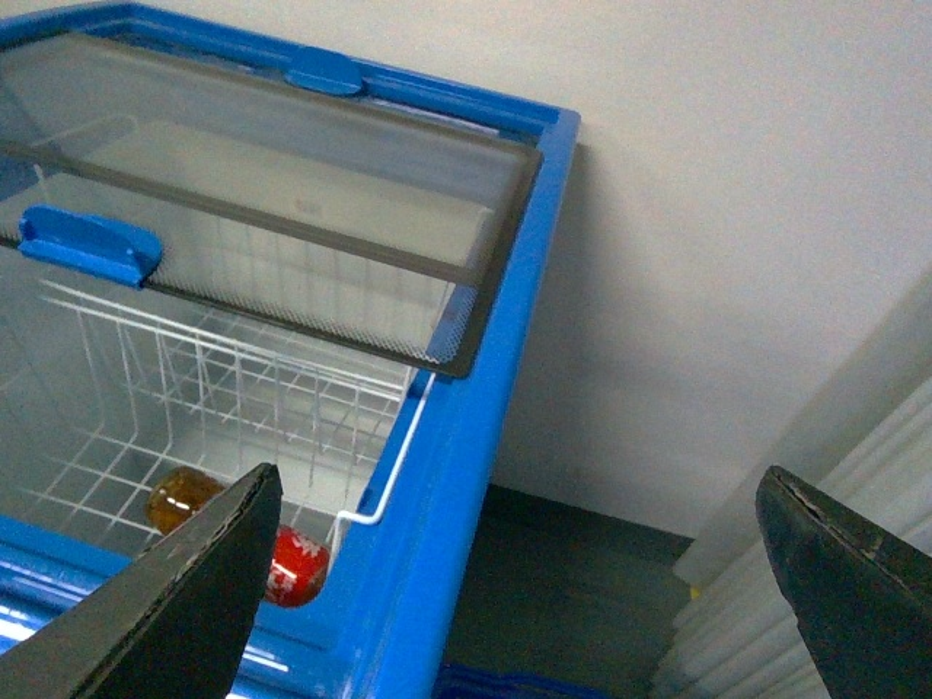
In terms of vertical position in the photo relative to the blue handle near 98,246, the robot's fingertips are further down.
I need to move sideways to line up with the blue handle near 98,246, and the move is 231 mm left.
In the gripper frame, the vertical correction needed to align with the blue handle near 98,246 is 47 mm down.
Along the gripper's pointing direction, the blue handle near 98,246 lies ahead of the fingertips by 256 mm.
